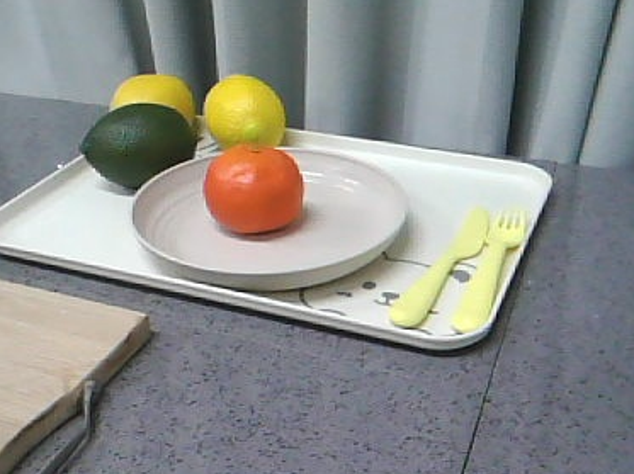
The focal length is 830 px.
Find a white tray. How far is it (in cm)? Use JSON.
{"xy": [68, 221], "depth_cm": 63.7}
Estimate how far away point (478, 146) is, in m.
0.74
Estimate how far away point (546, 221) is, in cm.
62.8
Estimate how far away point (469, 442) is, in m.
0.44
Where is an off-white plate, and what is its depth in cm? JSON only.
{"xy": [356, 204], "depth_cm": 64.8}
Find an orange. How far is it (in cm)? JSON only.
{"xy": [254, 187], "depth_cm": 57.2}
